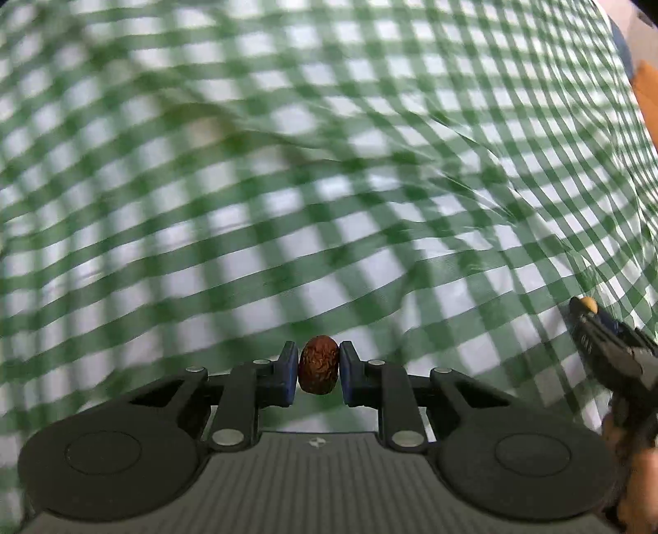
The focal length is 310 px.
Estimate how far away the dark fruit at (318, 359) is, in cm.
13.7
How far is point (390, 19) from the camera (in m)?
0.30
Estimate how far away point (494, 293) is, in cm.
26.0
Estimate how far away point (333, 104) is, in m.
0.29
